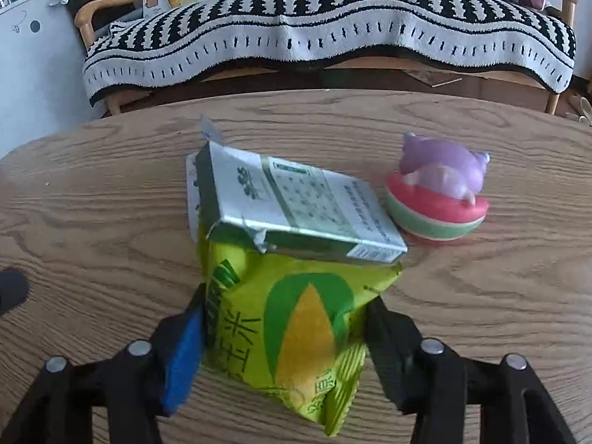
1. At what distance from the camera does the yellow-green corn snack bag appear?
0.091 meters
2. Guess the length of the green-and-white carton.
0.089 meters
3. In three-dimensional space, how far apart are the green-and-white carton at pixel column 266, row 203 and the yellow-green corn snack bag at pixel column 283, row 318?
0.042 meters
